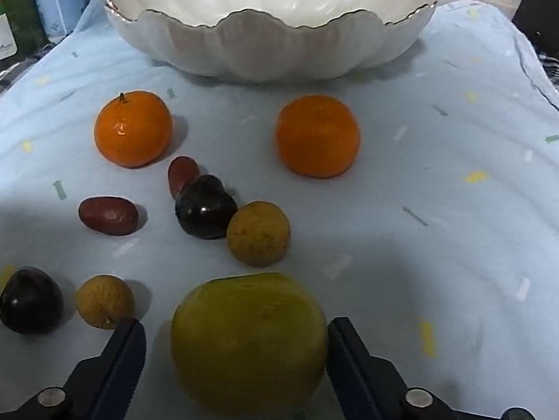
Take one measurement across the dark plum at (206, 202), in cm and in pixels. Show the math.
True size: about 2.8 cm
Edges: (191, 235), (218, 178)
Size in pixels = sqrt((218 - 191)^2 + (235 - 178)^2) = 63 px
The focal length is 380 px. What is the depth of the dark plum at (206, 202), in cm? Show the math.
Distance = focal length * true size / size in pixels = 380 * 2.8 / 63 = 16.9 cm
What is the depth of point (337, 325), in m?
0.102
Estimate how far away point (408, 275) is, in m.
0.145
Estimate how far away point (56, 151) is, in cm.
22.4
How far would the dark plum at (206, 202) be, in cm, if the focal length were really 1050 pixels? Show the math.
Distance = focal length * true size / size in pixels = 1050 * 2.8 / 63 = 46.7 cm
